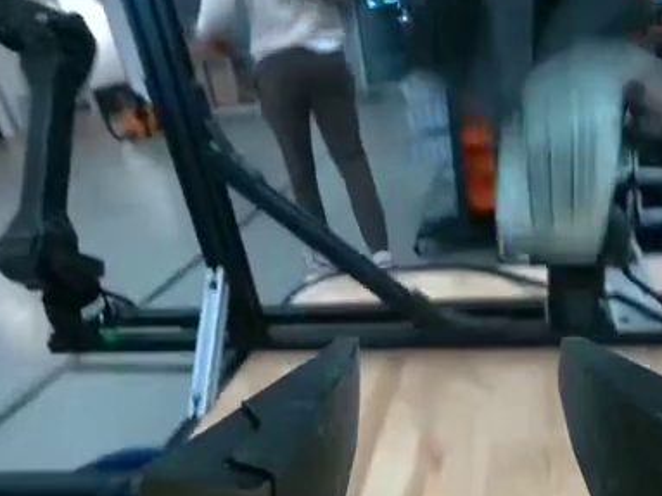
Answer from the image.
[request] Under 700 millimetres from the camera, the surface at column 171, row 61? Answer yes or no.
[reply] Yes.
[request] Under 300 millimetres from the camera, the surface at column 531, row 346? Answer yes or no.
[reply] No.
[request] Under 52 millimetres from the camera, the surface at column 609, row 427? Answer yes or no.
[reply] No.
